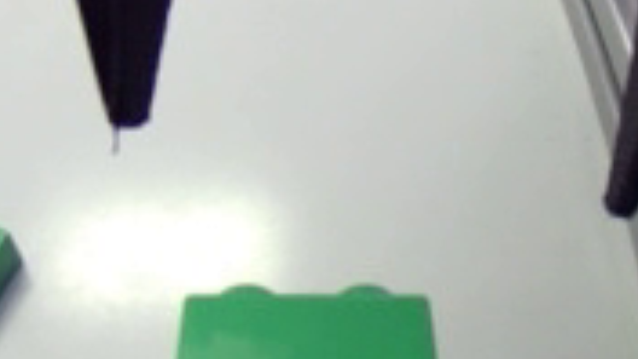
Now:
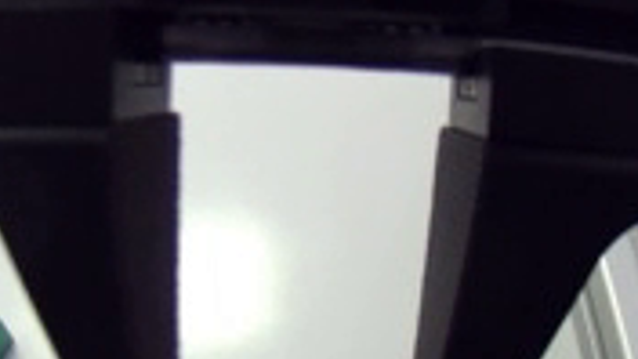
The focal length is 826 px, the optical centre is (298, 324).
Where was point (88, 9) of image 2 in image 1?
moved
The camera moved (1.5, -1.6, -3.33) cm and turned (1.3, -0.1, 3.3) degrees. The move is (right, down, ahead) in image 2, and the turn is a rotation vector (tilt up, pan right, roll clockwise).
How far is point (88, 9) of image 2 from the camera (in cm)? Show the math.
Match in image 1: it moved, so can't triangulate
Depth by eye ≈ 10.0 cm
